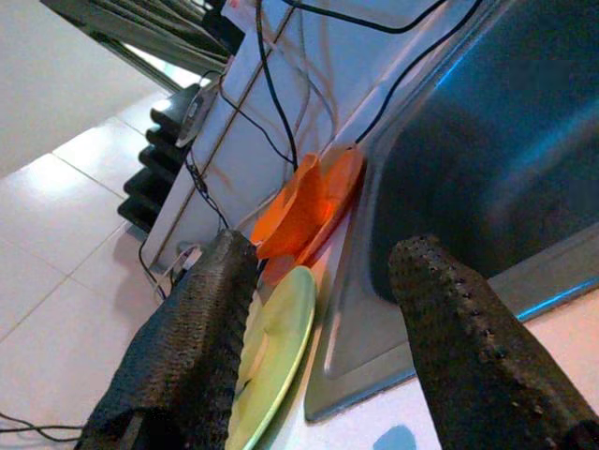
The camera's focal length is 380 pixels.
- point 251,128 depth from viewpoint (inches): 25
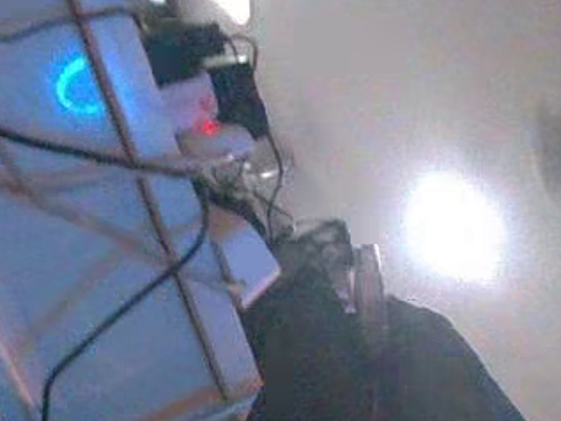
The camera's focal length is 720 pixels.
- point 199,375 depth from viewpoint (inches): 26
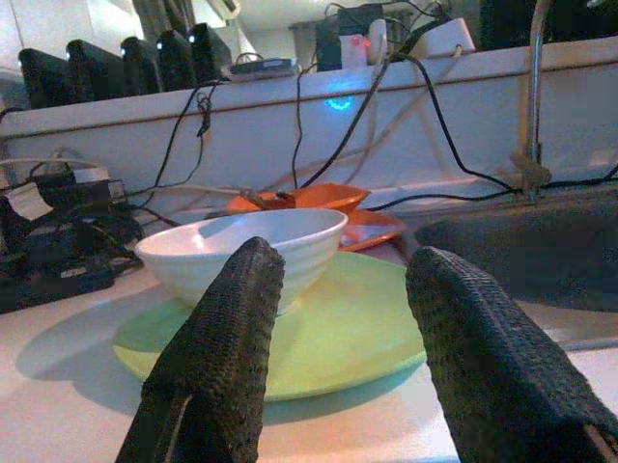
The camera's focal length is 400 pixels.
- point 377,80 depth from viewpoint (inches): 23
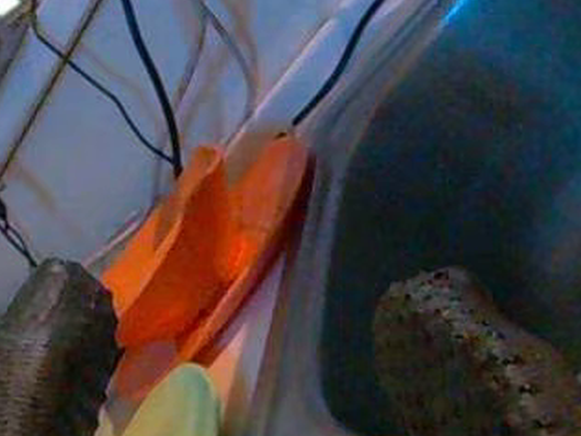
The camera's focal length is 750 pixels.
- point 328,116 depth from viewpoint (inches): 21
